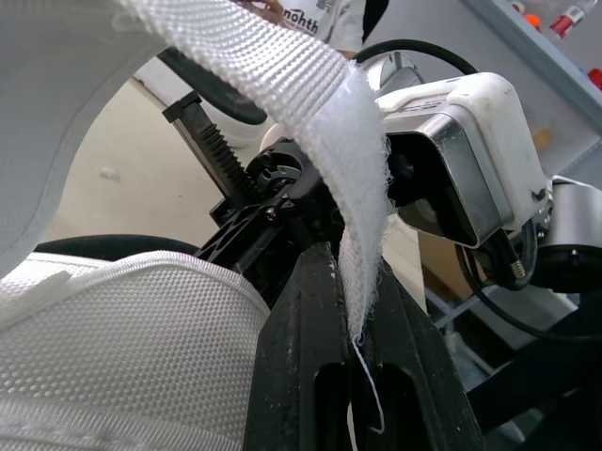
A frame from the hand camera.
**Depth check: which is nearer the camera, the point at (60, 340) or the point at (530, 170)?**
the point at (60, 340)

**depth of the point at (200, 395)**
about 3.3 in

**distance camera the white hook-and-loop strap @ (281, 75)**
about 2.3 in

**Okay, the point at (143, 382) versus the point at (131, 162): which one's closer to the camera?**
the point at (143, 382)

**How much distance lies between the white hook-and-loop strap @ (281, 75) and the point at (118, 396), point to point?**
about 2.8 in

**More than 1.5 in between the camera and the point at (118, 396)? Answer yes or no.**
yes

